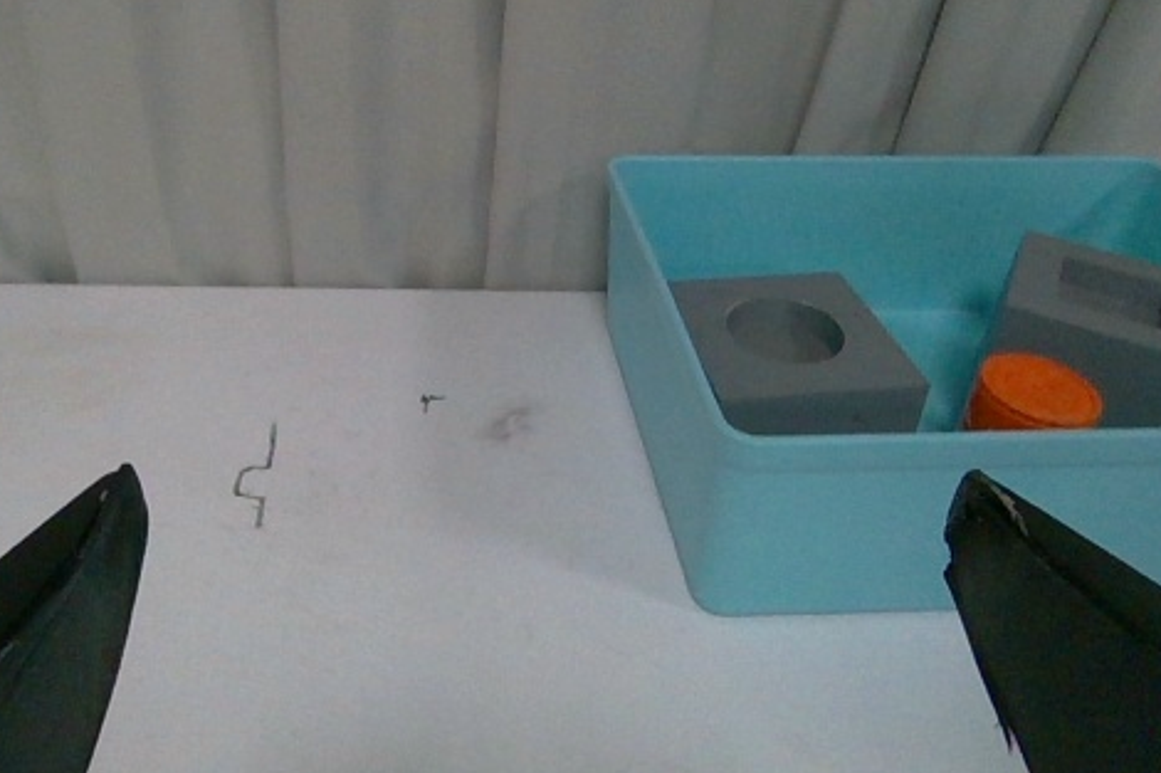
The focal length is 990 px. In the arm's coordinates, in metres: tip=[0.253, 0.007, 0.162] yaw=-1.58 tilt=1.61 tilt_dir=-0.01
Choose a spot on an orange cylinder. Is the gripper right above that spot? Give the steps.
Orange cylinder: pixel (1021, 388)
Spot straight below the gripper: below the picture
Gap right in the picture ≈ 0.250 m
Gap up in the picture ≈ 0.273 m
Picture right, in the arm's axes = (cos(yaw), sin(yaw)) = (cos(-1.58), sin(-1.58)) = (-0.009, -1.000)
Picture up, in the arm's axes = (-sin(yaw), cos(yaw)) = (1.000, -0.009)
Move = gap right × picture right + gap up × picture up = 0.250 × (-0.009, -1.000) + 0.273 × (1.000, -0.009) = (0.271, -0.252) m
New position = tip + move = (0.253, 0.007) + (0.271, -0.252) = (0.524, -0.245) m
Distance to move = √(0.271² + (-0.252)²) = 0.370 m
Lined up (within 0.02 m)? 0.370 ≥ 0.02, so no
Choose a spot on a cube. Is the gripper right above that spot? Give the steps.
Cube: pixel (801, 359)
Spot straight below the gripper: below the picture
Gap right in the picture ≈ 0.157 m
Gap up in the picture ≈ 0.286 m
Picture right, in the arm's axes = (cos(yaw), sin(yaw)) = (cos(-1.58), sin(-1.58)) = (-0.009, -1.000)
Picture up, in the arm's axes = (-sin(yaw), cos(yaw)) = (1.000, -0.009)
Move = gap right × picture right + gap up × picture up = 0.157 × (-0.009, -1.000) + 0.286 × (1.000, -0.009) = (0.285, -0.160) m
New position = tip + move = (0.253, 0.007) + (0.285, -0.160) = (0.538, -0.153) m
Distance to move = √(0.285² + (-0.160)²) = 0.327 m
Lined up (within 0.02 m)? 0.327 ≥ 0.02, so no
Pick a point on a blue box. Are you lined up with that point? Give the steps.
Blue box: pixel (791, 524)
Spot straight below the gripper: below the picture
Gap right in the picture ≈ 0.129 m
Gap up in the picture ≈ 0.200 m
Picture right, in the arm's axes = (cos(yaw), sin(yaw)) = (cos(-1.58), sin(-1.58)) = (-0.009, -1.000)
Picture up, in the arm's axes = (-sin(yaw), cos(yaw)) = (1.000, -0.009)
Move = gap right × picture right + gap up × picture up = 0.129 × (-0.009, -1.000) + 0.200 × (1.000, -0.009) = (0.199, -0.131) m
New position = tip + move = (0.253, 0.007) + (0.199, -0.131) = (0.452, -0.124) m
Distance to move = √(0.199² + (-0.131)²) = 0.238 m
Lined up (within 0.02 m)? 0.238 ≥ 0.02, so no
